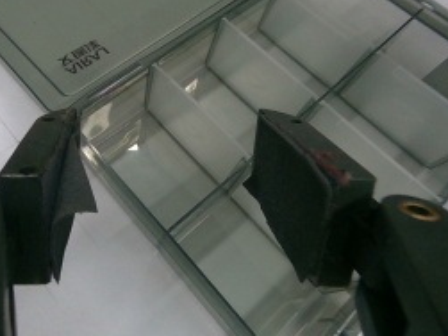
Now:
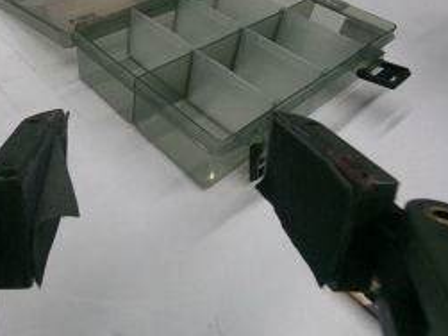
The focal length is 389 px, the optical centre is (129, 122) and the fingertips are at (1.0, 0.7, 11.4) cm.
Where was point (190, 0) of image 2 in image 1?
[235, 34]
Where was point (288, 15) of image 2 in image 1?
[377, 59]
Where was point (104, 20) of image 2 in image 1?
[116, 87]
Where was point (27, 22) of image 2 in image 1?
[4, 56]
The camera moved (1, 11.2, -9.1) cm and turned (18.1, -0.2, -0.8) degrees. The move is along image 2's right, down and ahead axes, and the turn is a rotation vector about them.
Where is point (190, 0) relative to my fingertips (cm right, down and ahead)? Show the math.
Match in image 1: (235, 34)
Lens distortion: small
Corrected for the turn = (235, 34) rotated by (-18.1, 0.2, 0.8) degrees = (235, 160)
Disparity in y = 160 - 0 = 160 px
Pixels from centre = 160 - 122 = 38 px
Depth = (focal length * move down - pixels from centre * move ahead) / disparity = (389 * 11.2 - 38 * (-9.1)) / 160 = (4356.8 - (-345.8)) / 160 = 4702.6 / 160 = 29.4 cm
Right of the camera = (x - centre x) * depth / focal length = (190 - 129) * 29.4 / 389 = 4.6 cm
Down from the camera = (y - centre y) * depth / focal length = (0 - 122) * 29.4 / 389 = -9.2 cm
Offset = (right, down, depth) - fingertips = (4.6, -9.2, 29.4) - (1.0, 0.7, 11.4) = (3.6, -9.9, 18.0) cm
Is that point where the fingertips would close? no
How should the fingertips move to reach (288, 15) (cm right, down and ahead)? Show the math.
Match in image 1: (377, 59)
Lens distortion: small
Corrected for the turn = (377, 59) rotated by (-18.1, 0.2, 0.8) degrees = (379, 186)
Disparity in y = 186 - 15 = 171 px
Pixels from centre = 186 - 122 = 64 px
Depth = (focal length * move down - pixels from centre * move ahead) / disparity = (389 * 11.2 - 64 * (-9.1)) / 171 = (4356.8 - (-582.4)) / 171 = 4939.2 / 171 = 28.9 cm
Right of the camera = (x - centre x) * depth / focal length = (288 - 129) * 28.9 / 389 = 11.8 cm
Down from the camera = (y - centre y) * depth / focal length = (15 - 122) * 28.9 / 389 = -7.9 cm
Offset = (right, down, depth) - fingertips = (11.8, -7.9, 28.9) - (1.0, 0.7, 11.4) = (10.8, -8.6, 17.5) cm
Is that point where the fingertips would close? no
